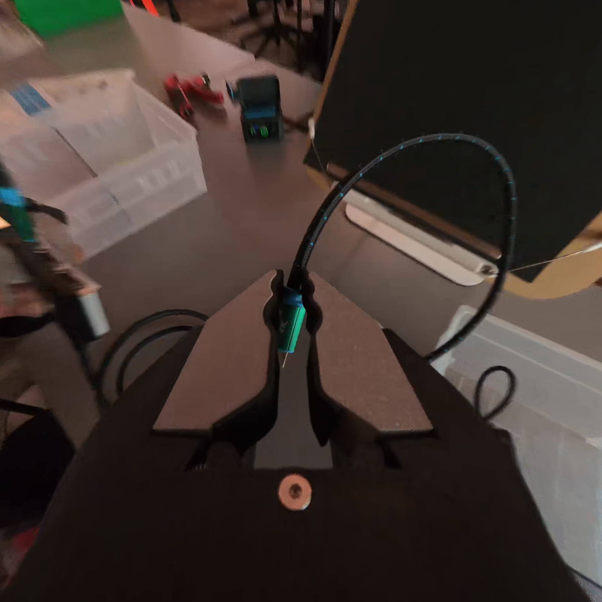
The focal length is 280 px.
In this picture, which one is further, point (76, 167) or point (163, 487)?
point (76, 167)

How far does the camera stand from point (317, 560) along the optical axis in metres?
0.042

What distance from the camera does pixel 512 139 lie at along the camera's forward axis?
25.1 centimetres

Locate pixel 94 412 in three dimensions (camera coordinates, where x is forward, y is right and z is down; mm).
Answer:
(307, -231, 123)

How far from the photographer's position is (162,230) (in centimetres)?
43.7

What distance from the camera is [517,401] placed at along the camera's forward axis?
0.315 meters

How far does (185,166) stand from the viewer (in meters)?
0.416

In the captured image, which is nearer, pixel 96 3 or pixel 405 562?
pixel 405 562

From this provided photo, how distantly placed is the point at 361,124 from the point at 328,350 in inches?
12.43

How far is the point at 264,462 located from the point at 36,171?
0.567 metres

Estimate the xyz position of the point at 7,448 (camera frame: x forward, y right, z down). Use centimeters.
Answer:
(46.0, -49.4, 24.6)

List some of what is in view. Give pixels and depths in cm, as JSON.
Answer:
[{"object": "taped plug", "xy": [14, 215], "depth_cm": 16.7}, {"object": "green plug", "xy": [290, 321], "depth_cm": 13.8}, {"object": "white bin", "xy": [538, 381], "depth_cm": 27.4}]

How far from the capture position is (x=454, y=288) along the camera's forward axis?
386mm

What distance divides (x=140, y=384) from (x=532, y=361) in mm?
313

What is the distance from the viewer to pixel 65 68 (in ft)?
2.336

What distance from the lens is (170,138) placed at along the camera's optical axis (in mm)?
465

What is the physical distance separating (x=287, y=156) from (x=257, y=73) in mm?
339

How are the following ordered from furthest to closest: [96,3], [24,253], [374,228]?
[96,3]
[374,228]
[24,253]
